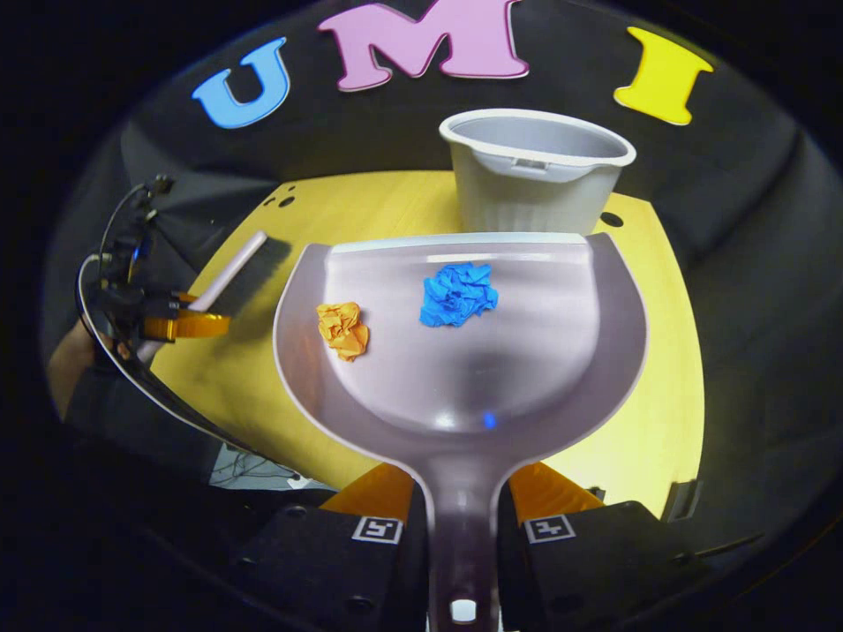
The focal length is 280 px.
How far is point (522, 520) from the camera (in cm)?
6.6
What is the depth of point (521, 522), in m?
0.065
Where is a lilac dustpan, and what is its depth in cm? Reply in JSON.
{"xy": [468, 400], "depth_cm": 14.2}
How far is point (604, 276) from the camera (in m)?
0.149
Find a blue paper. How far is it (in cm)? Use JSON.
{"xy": [460, 297], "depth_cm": 15.7}
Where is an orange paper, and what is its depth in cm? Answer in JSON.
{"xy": [342, 329], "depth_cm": 15.7}
